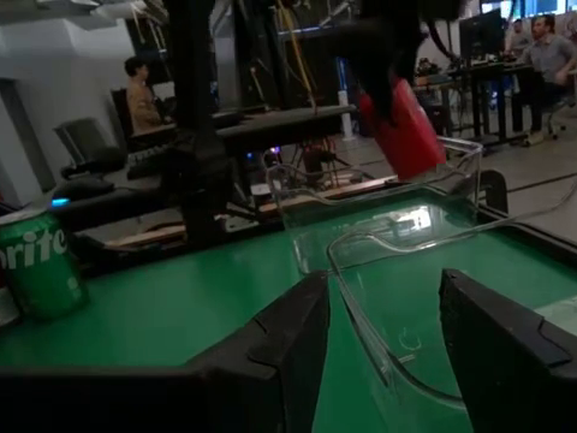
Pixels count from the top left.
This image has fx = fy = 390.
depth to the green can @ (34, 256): 43 centimeters
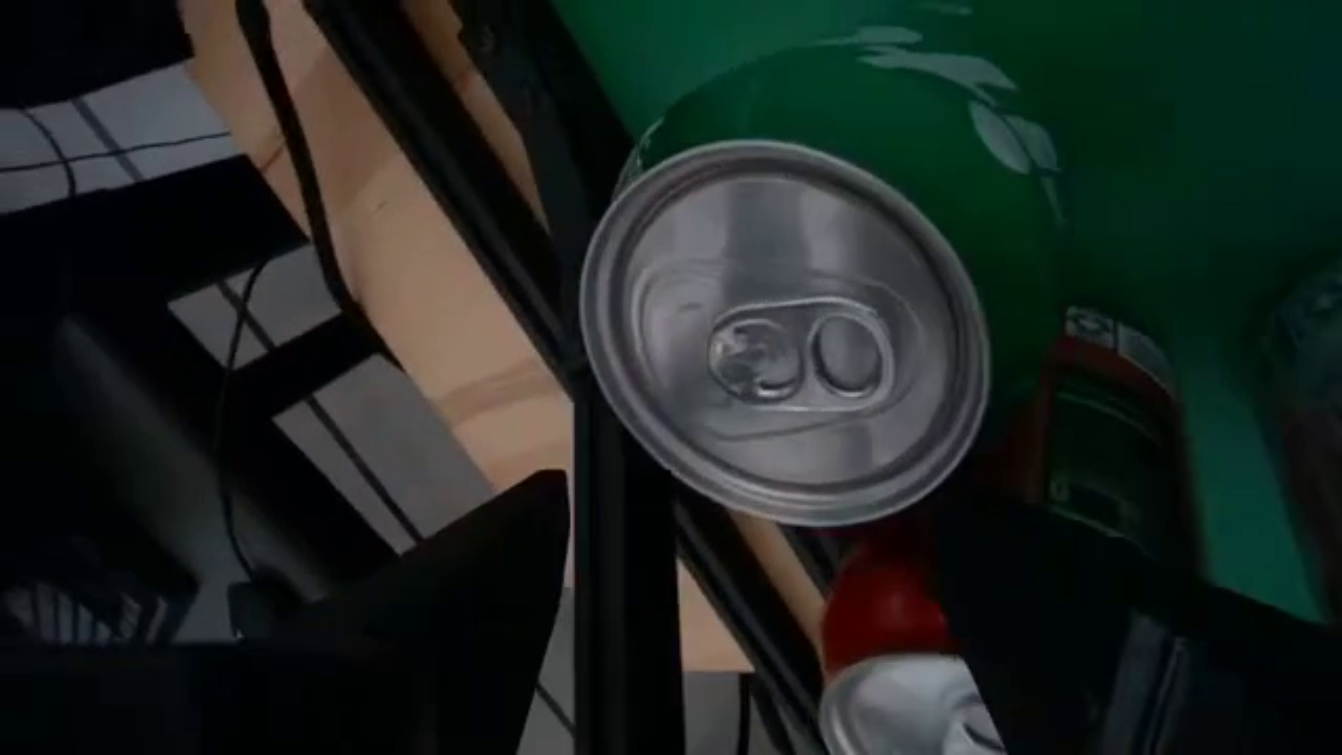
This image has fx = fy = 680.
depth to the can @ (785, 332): 8 centimeters
